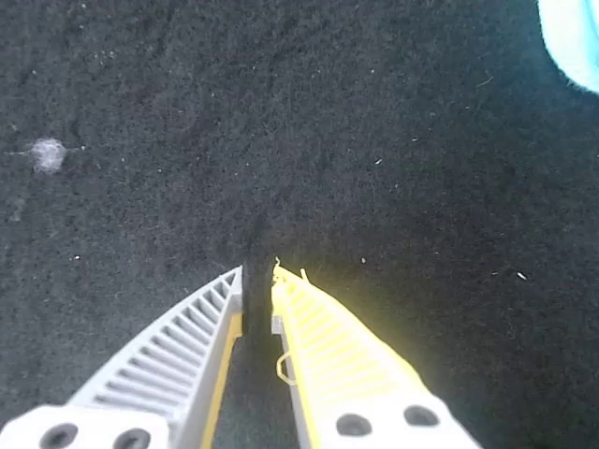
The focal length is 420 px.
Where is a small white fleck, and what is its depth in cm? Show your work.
Position in the image: (47, 152)
Edge pixels: (49, 138), (49, 172)
Apparent size = 172 - 138 = 34 px
Actual size ≈ 1.1 cm
Distance from the camera = focal length · actual size / apparent size = 420 · 1.1 / 34 = 13.6 cm
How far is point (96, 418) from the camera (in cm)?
7.0
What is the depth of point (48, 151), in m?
0.14
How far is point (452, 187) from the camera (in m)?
0.14
